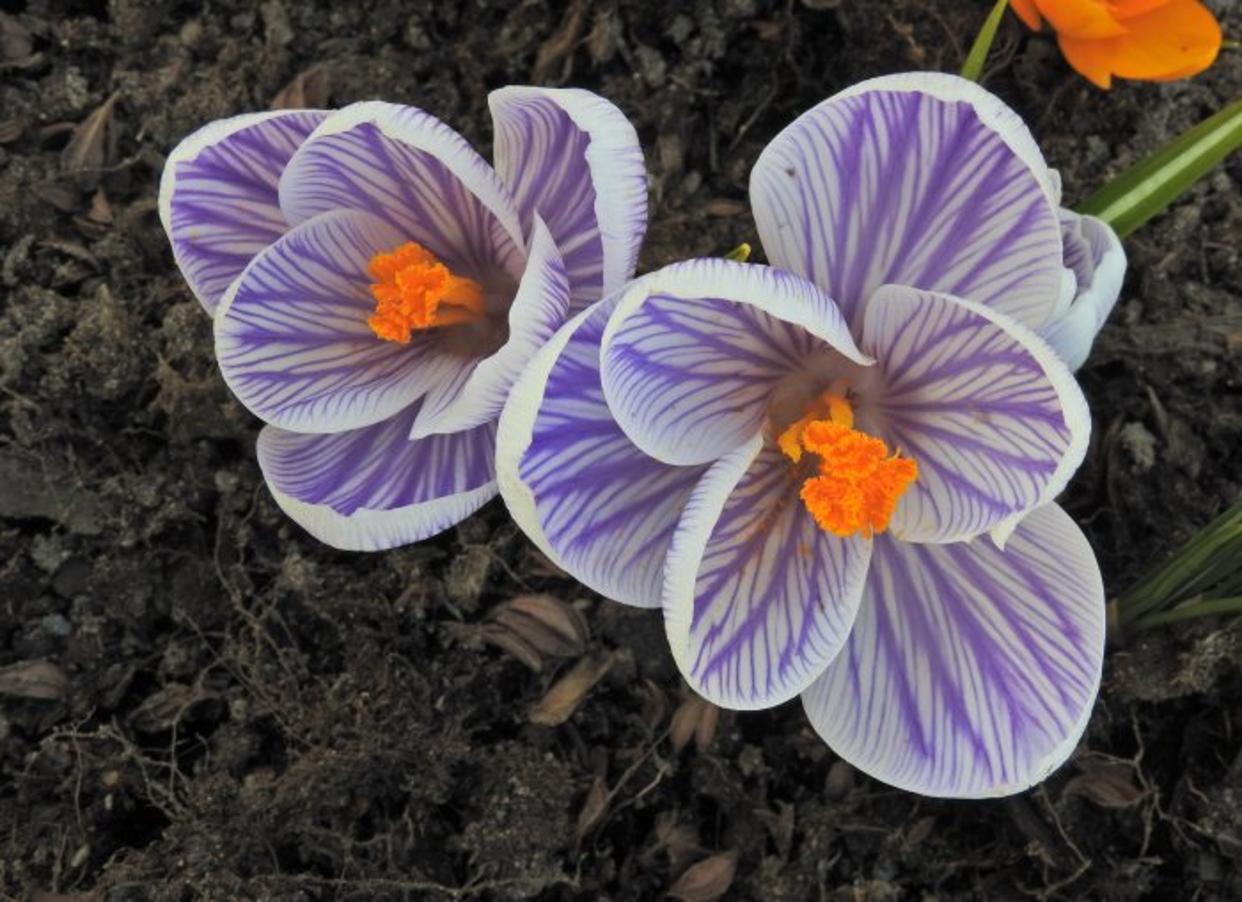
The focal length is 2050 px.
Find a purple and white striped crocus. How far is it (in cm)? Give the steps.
Pixel: (843, 448)
Opposite edges: (811, 112), (880, 778)
Apparent size = sqrt((880 - 811)^2 + (778 - 112)^2) = 670 px
Physical size: about 6.9 cm
Distance from the camera = focal length * physical size / apparent size = 2050 * 6.9 / 670 = 21.1 cm
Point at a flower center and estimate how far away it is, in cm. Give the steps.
Pixel: (845, 469)
Opposite edges: (808, 405), (884, 530)
Apparent size = sqrt((884 - 808)^2 + (530 - 405)^2) = 146 px
Physical size: about 1.5 cm
Distance from the camera = focal length * physical size / apparent size = 2050 * 1.5 / 146 = 21.1 cm
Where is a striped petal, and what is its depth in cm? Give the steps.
Pixel: (914, 197)
Opposite edges: (754, 169), (1056, 226)
Apparent size = sqrt((1056 - 754)^2 + (226 - 169)^2) = 307 px
Physical size: about 3.1 cm
Distance from the camera = focal length * physical size / apparent size = 2050 * 3.1 / 307 = 20.7 cm
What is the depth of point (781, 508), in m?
0.222
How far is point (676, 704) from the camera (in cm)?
26.1
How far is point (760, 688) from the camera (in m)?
0.211
